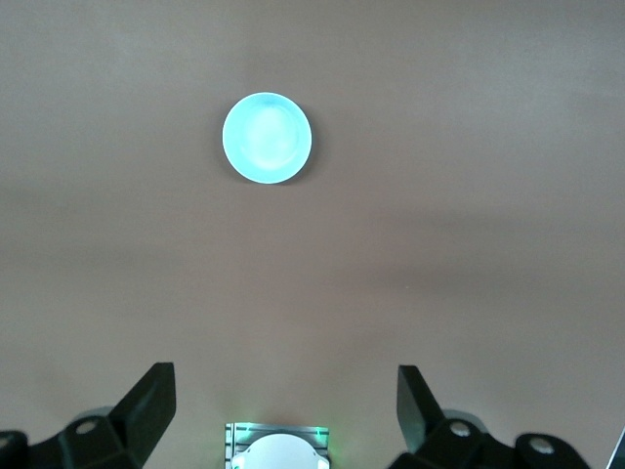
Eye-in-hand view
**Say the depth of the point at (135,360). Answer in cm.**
Roughly 65.3 cm

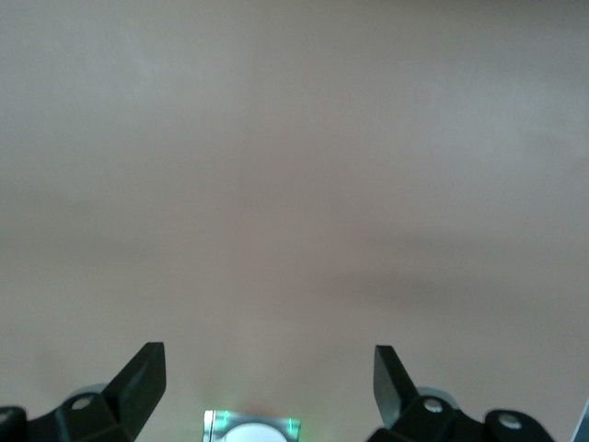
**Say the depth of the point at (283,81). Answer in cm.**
Roughly 56.7 cm

